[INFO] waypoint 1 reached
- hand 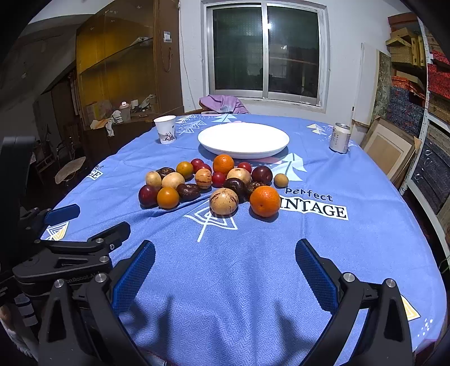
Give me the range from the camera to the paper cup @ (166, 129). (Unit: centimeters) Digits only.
49.9
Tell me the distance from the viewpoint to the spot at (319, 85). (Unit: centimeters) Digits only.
123.2
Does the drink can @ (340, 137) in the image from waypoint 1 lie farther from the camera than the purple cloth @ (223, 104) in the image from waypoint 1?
No.
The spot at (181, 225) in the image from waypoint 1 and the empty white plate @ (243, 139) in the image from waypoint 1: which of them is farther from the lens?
empty white plate @ (243, 139) in the image from waypoint 1
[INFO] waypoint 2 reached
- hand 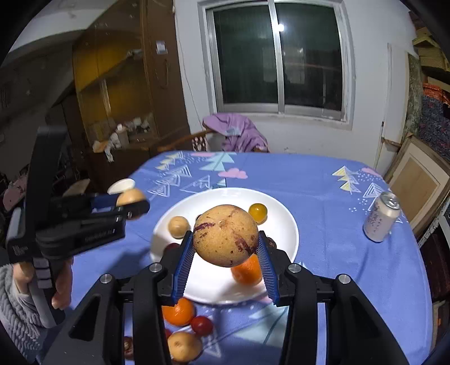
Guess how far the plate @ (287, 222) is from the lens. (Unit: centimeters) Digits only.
29.6
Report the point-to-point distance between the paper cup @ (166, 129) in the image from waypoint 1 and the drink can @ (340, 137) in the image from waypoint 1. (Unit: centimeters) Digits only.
54.9
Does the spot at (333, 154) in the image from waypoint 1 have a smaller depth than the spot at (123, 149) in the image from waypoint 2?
Yes.
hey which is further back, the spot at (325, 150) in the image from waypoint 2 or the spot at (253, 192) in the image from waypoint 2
spot at (325, 150) in the image from waypoint 2
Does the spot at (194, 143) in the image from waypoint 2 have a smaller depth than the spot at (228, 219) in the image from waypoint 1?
No.
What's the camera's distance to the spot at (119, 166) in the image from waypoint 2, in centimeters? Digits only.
122.5
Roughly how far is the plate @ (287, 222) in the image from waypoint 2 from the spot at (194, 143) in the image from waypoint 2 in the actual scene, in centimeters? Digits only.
104.4
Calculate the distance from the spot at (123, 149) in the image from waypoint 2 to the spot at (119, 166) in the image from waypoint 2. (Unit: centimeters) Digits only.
18.0
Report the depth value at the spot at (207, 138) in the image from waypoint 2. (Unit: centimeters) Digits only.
144.5
